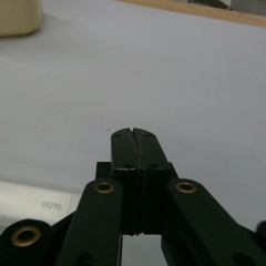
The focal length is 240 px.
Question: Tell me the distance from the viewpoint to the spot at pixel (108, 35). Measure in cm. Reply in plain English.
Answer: The spot at pixel (108, 35) is at a depth of 28 centimeters.

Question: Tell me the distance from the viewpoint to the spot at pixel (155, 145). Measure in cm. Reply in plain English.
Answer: The spot at pixel (155, 145) is at a depth of 9 centimeters.

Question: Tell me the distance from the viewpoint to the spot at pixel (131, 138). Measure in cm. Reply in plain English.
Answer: The spot at pixel (131, 138) is at a depth of 10 centimeters.

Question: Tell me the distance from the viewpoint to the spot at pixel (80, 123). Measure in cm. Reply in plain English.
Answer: The spot at pixel (80, 123) is at a depth of 18 centimeters.

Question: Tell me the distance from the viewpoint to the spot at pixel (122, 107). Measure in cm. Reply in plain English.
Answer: The spot at pixel (122, 107) is at a depth of 20 centimeters.

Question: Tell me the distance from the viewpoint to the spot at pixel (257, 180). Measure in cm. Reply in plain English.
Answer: The spot at pixel (257, 180) is at a depth of 16 centimeters.

